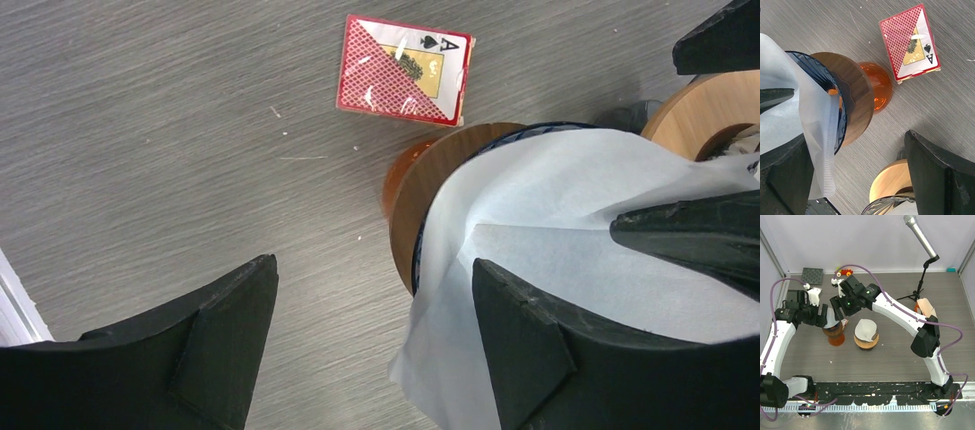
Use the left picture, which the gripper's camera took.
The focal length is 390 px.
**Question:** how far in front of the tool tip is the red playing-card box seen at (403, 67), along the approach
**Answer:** Estimated 18.0 cm.

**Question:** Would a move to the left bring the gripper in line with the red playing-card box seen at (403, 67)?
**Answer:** No.

